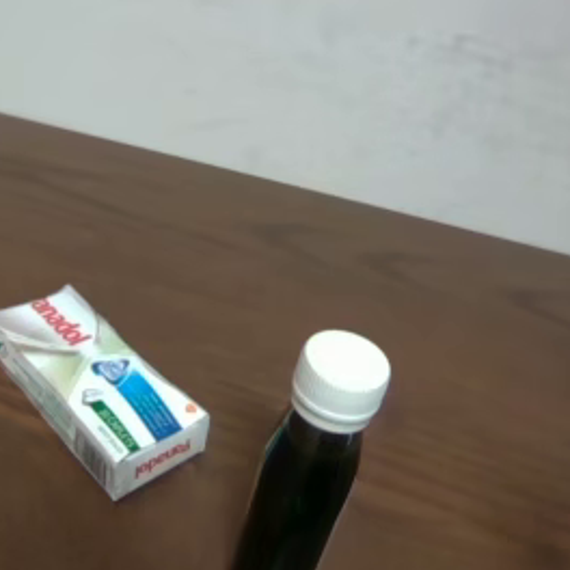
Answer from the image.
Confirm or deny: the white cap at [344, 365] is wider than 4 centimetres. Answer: No
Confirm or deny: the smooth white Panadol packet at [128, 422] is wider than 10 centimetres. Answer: No
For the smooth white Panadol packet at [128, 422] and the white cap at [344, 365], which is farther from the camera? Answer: The smooth white Panadol packet
